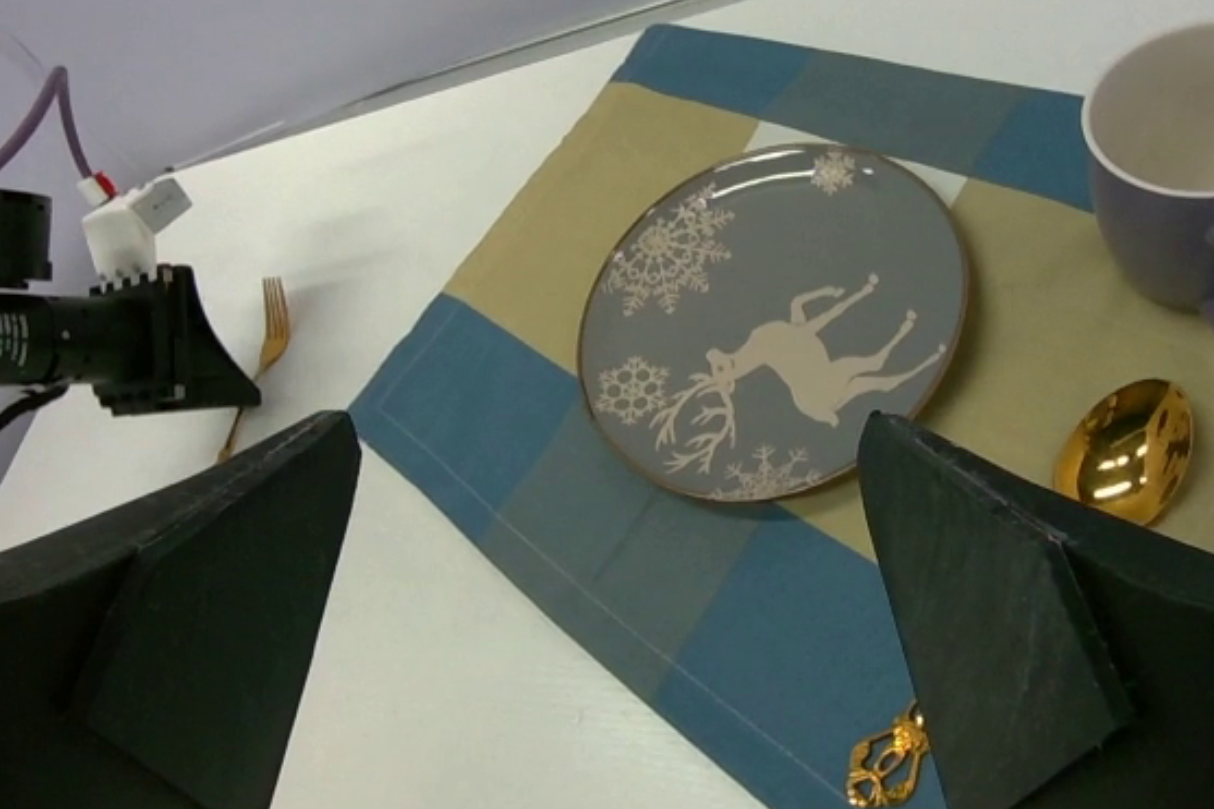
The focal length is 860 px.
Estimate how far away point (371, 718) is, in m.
0.458
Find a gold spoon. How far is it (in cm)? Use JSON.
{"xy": [1125, 456], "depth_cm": 32.6}
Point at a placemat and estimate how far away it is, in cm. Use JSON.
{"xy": [744, 620], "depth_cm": 38.8}
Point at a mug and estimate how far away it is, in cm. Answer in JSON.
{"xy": [1193, 123], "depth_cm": 33.8}
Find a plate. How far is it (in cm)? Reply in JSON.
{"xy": [781, 299], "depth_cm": 46.1}
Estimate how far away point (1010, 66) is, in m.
0.472
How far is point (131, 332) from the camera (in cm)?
54.9
